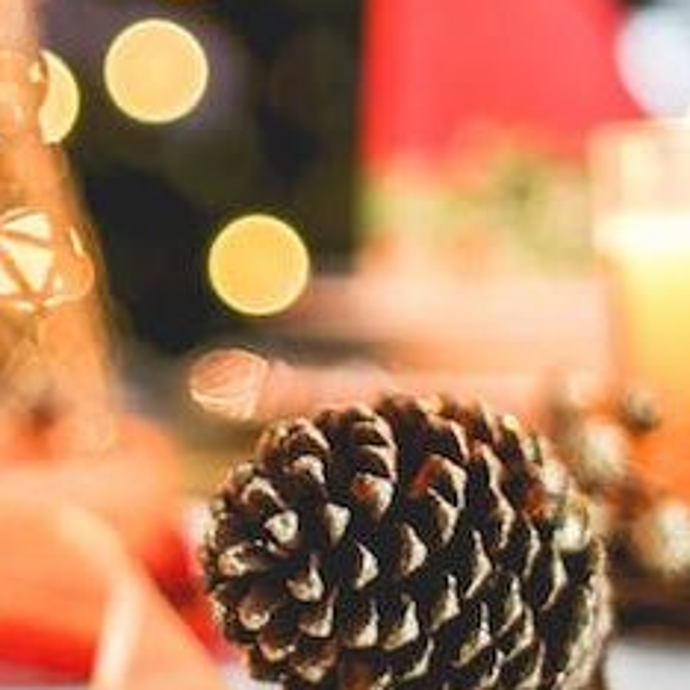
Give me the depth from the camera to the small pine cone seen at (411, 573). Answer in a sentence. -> The depth of the small pine cone seen at (411, 573) is 431 mm.
